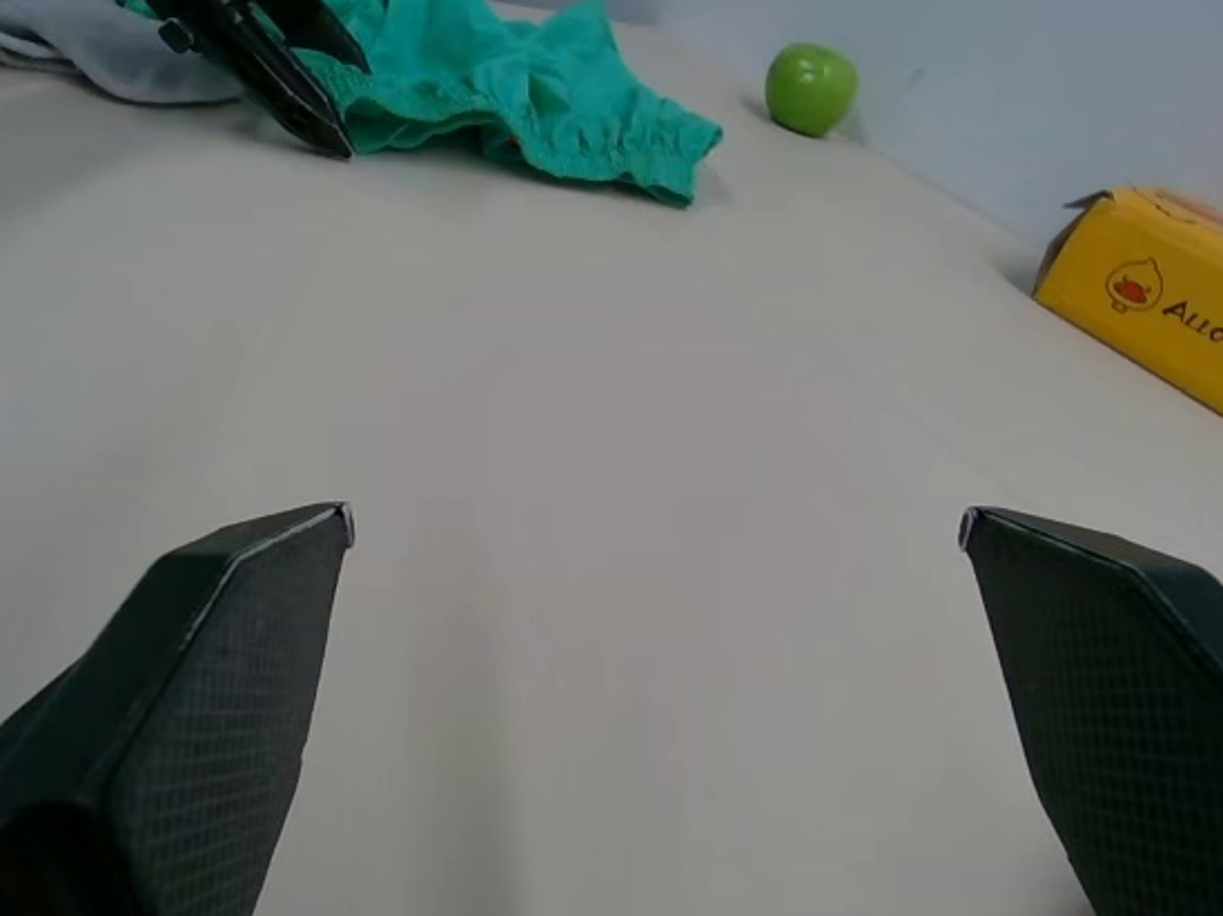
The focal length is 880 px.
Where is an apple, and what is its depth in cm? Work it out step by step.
Pixel: (811, 85)
Edges: (770, 75), (850, 102)
Size in pixels = sqrt((850 - 770)^2 + (102 - 75)^2) = 84 px
Real size ≈ 6.9 cm
Depth = focal length * real size / size in pixels = 880 * 6.9 / 84 = 72.3 cm
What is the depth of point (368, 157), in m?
0.452
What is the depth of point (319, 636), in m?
0.092
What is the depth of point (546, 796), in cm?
18.0
